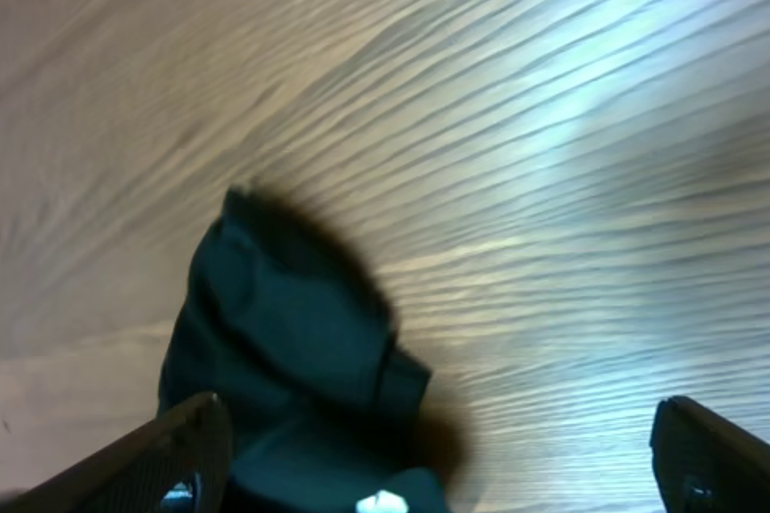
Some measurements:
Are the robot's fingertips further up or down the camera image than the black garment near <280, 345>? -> down
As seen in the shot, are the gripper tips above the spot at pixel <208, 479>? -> yes
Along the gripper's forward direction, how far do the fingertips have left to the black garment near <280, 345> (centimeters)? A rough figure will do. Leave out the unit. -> 19
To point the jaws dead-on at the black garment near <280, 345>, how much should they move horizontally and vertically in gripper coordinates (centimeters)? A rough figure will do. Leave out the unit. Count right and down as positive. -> (-10, 13)
